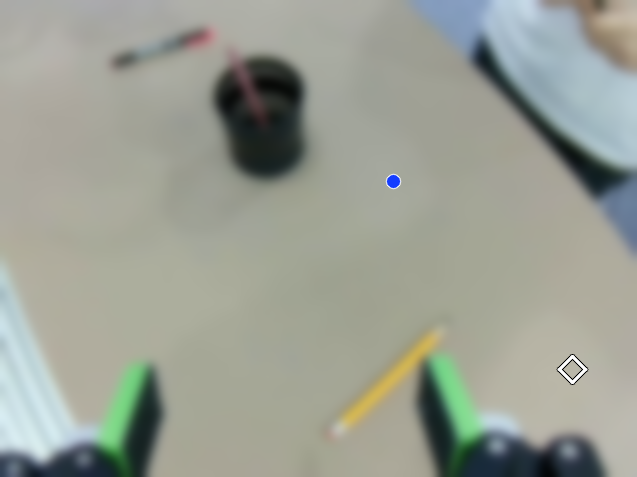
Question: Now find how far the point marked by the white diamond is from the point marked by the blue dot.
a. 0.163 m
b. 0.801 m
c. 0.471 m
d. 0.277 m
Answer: d.

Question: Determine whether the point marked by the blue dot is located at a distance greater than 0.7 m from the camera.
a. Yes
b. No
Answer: b.

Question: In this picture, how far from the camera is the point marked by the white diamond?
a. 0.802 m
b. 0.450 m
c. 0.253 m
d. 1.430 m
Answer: b.

